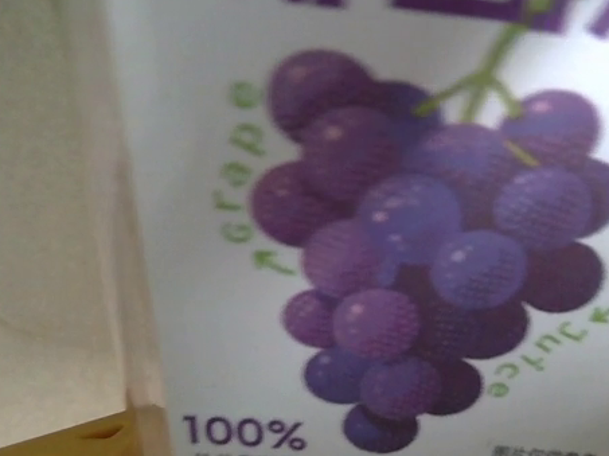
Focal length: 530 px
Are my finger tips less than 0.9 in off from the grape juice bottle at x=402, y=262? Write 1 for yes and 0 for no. 0
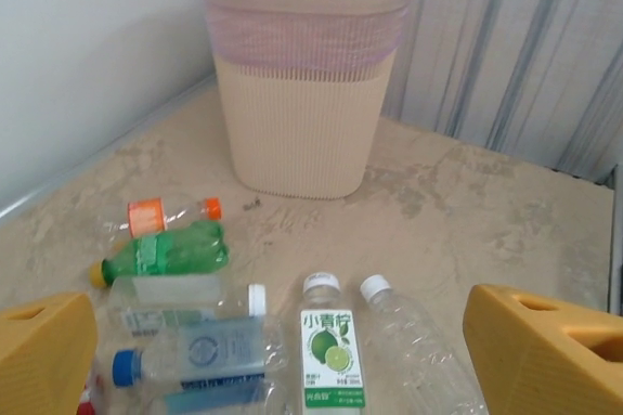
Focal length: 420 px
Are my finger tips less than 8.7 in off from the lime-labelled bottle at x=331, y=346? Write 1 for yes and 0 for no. 0
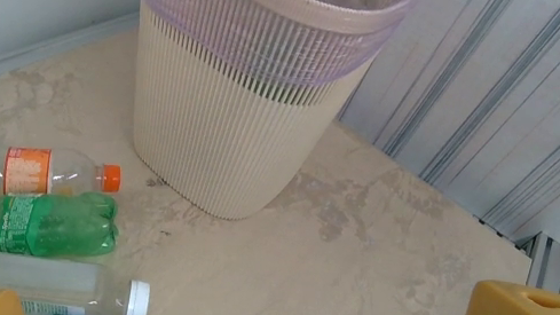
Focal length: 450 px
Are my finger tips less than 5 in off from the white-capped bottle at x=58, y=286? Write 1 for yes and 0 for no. 0
